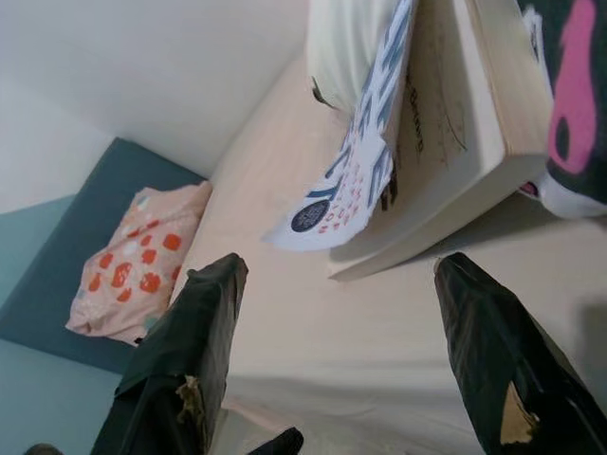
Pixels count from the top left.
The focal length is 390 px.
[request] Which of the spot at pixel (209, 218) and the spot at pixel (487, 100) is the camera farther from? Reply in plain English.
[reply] Given the spot at pixel (209, 218) and the spot at pixel (487, 100), the farther one from the lens is the spot at pixel (209, 218).
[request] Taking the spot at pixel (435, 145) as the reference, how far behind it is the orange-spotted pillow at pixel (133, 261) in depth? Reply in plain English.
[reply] Relative to the camera, the orange-spotted pillow at pixel (133, 261) is deeper than the spot at pixel (435, 145) by 112.8 centimetres.
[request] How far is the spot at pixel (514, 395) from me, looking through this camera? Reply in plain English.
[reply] Looking through the camera, the spot at pixel (514, 395) is about 6.6 centimetres away.
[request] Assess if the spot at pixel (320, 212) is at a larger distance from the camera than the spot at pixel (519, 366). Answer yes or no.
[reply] yes
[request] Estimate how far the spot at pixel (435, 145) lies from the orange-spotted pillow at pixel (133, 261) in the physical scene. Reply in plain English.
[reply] The distance from the orange-spotted pillow at pixel (133, 261) to the spot at pixel (435, 145) is 131.0 centimetres.
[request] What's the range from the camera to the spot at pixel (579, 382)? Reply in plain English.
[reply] The distance from the camera to the spot at pixel (579, 382) comes out to 6.3 centimetres.
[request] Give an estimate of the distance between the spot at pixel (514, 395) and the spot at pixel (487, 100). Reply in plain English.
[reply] The direct distance between the spot at pixel (514, 395) and the spot at pixel (487, 100) works out to 10.7 centimetres.
